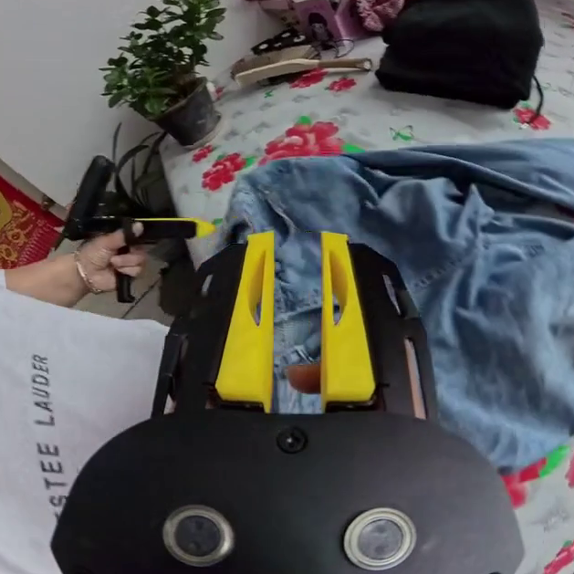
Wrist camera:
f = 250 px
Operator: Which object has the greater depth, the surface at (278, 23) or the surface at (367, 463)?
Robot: The surface at (278, 23)
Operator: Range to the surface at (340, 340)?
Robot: ~74 mm
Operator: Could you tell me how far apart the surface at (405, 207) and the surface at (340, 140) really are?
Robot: ~261 mm
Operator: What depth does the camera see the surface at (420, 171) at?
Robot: ~339 mm
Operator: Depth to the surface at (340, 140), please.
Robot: ~475 mm
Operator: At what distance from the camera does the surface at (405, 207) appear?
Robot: ~315 mm
